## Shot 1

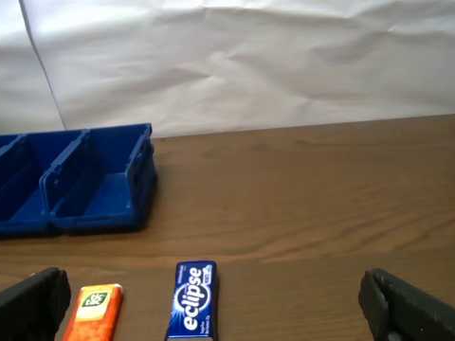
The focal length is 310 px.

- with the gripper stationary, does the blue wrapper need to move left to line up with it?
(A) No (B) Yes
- (A)
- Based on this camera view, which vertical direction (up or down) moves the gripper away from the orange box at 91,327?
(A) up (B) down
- (A)
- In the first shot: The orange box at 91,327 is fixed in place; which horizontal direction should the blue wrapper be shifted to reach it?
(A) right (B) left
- (B)
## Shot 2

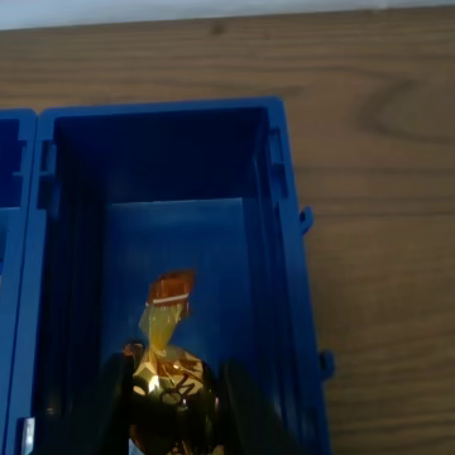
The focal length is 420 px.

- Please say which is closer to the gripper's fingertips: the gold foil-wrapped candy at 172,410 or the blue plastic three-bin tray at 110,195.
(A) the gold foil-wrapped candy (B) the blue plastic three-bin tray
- (A)
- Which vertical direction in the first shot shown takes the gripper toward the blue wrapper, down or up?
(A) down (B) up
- (A)
